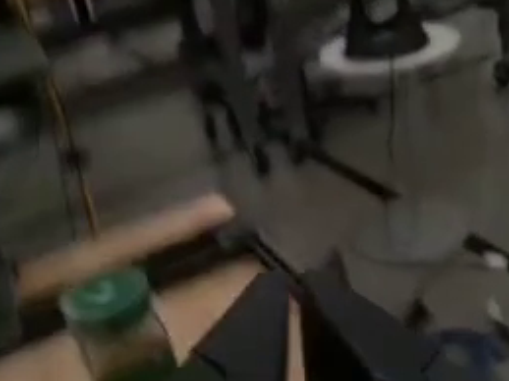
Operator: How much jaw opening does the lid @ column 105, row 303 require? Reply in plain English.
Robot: I'd estimate 4.2 centimeters.
